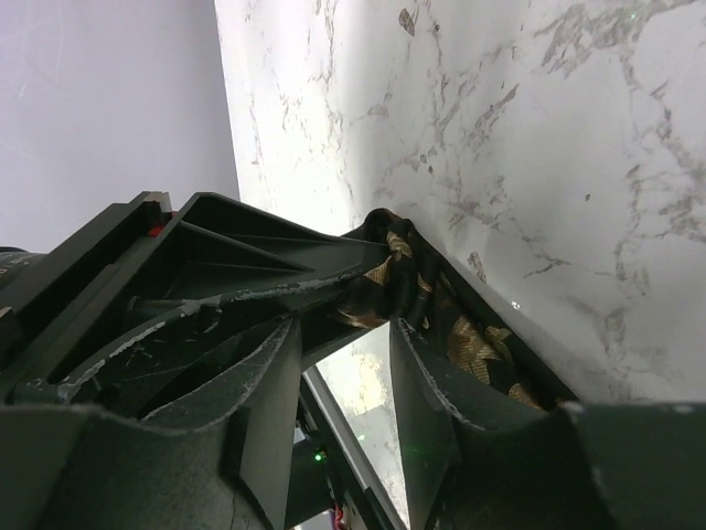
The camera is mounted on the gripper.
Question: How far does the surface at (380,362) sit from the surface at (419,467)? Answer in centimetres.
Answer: Close to 15.9 centimetres.

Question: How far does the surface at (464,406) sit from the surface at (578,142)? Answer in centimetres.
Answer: Close to 6.8 centimetres.

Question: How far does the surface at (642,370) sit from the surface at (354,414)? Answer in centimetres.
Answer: Close to 24.2 centimetres.

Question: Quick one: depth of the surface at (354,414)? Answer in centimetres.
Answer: The camera is 31.8 centimetres from the surface at (354,414).

